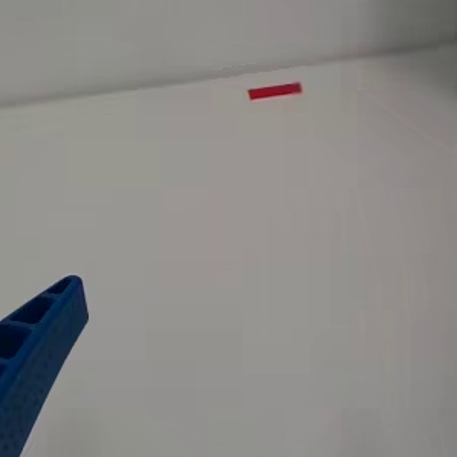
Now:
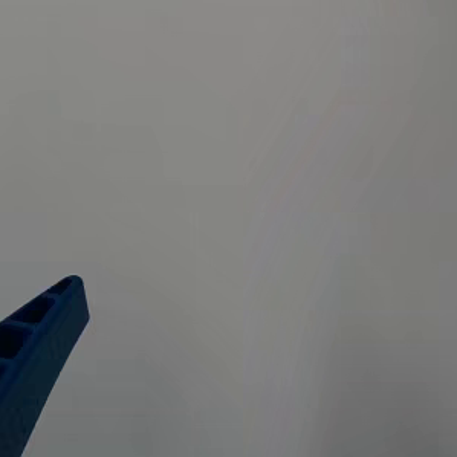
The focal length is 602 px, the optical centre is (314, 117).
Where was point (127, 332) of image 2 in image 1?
out of view
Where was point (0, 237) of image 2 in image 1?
out of view
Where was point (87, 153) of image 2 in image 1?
out of view
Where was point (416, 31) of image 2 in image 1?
out of view
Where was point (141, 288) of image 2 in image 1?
out of view
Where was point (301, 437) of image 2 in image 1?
out of view
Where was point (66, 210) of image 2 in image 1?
out of view
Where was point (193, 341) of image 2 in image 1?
out of view
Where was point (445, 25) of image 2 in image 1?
out of view
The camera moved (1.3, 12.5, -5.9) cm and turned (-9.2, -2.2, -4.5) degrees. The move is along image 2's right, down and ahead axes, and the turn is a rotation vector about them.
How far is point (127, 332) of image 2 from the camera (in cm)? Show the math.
Same point in image 1: out of view, so can't triangulate
Depth by eye ≈ 21.1 cm
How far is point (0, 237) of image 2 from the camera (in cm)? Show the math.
Same point in image 1: out of view, so can't triangulate
Depth by eye ≈ 24.5 cm
